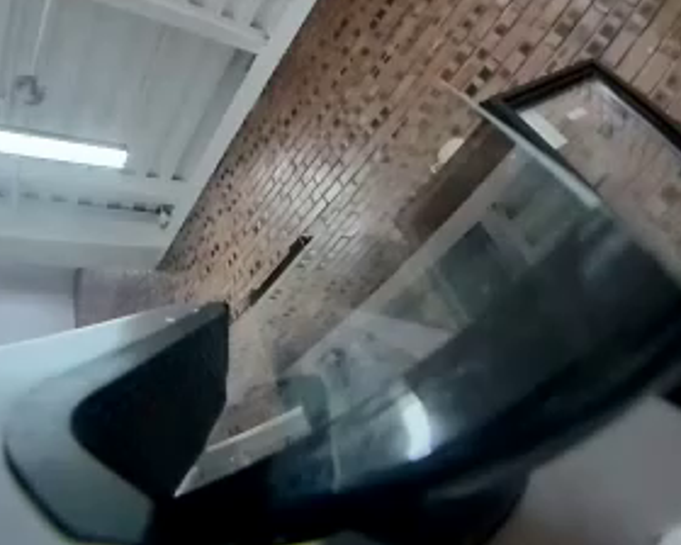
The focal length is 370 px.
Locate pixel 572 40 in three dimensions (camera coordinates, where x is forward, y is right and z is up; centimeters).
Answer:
(88.6, 73.8, 62.1)

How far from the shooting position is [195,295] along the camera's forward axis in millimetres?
2661

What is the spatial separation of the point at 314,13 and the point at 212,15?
2.270 ft

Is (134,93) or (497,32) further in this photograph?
(134,93)

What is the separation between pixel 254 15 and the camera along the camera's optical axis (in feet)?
6.271

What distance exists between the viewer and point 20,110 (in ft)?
5.494

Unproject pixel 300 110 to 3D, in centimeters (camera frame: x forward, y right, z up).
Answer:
(174.6, -19.3, 81.7)

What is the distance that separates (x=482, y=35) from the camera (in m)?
1.066

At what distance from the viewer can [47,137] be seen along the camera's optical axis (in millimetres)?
1586

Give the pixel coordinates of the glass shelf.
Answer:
[543, 324]

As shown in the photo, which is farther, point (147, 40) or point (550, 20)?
point (147, 40)

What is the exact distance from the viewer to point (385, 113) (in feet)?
4.571

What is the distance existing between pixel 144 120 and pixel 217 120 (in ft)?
1.835

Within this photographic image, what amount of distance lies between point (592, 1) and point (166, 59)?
227.8cm

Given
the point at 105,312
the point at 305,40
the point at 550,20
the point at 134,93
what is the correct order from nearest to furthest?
the point at 550,20, the point at 305,40, the point at 134,93, the point at 105,312

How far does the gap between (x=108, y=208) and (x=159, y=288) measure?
870 mm

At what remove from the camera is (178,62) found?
6.383 feet

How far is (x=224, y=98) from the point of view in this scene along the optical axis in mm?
2321
